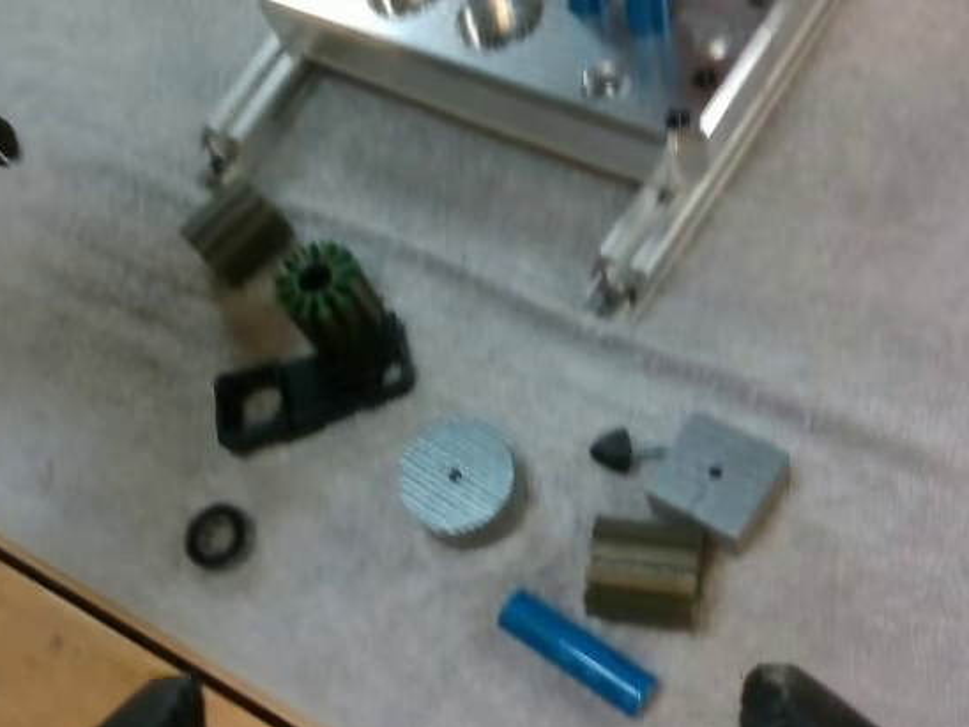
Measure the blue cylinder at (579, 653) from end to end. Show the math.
Real size ≈ 6.3 cm
Opposite edges: (506, 605), (648, 699)
Size in pixels = √((648 - 506)² + (699 - 605)²) = 170 px
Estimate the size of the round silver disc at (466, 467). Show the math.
Real size ≈ 4.8 cm
Opposite edges: (417, 518), (499, 435)
Size in pixels = √((499 - 417)² + (518 - 435)²) = 117 px
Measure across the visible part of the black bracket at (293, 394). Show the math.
Real size ≈ 9.4 cm
Opposite edges: (216, 422), (409, 353)
Size in pixels = √((409 - 216)² + (422 - 353)²) = 205 px
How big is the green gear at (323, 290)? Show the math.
Real size ≈ 5.2 cm
Opposite edges: (295, 252), (365, 345)
Size in pixels = √((365 - 295)² + (345 - 252)²) = 116 px
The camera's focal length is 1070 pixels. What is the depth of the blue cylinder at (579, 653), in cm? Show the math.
Distance from the camera = focal length · real size / size in pixels = 1070 · 6.3 / 170 = 39.7 cm
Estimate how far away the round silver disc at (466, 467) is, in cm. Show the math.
Distance from the camera = focal length · real size / size in pixels = 1070 · 4.8 / 117 = 43.9 cm
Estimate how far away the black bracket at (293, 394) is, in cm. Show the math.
Distance from the camera = focal length · real size / size in pixels = 1070 · 9.4 / 205 = 49.1 cm
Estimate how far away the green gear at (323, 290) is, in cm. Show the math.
Distance from the camera = focal length · real size / size in pixels = 1070 · 5.2 / 116 = 48.0 cm
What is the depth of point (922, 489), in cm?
41.3
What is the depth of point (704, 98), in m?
0.437
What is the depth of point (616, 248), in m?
0.460
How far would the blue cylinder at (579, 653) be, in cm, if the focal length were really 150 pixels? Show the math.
Distance from the camera = focal length · real size / size in pixels = 150 · 6.3 / 170 = 5.6 cm
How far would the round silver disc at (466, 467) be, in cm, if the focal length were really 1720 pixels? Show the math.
Distance from the camera = focal length · real size / size in pixels = 1720 · 4.8 / 117 = 70.6 cm
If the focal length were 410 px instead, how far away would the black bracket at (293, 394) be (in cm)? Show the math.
Distance from the camera = focal length · real size / size in pixels = 410 · 9.4 / 205 = 18.8 cm
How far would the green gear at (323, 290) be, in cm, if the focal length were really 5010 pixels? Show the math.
Distance from the camera = focal length · real size / size in pixels = 5010 · 5.2 / 116 = 224.6 cm
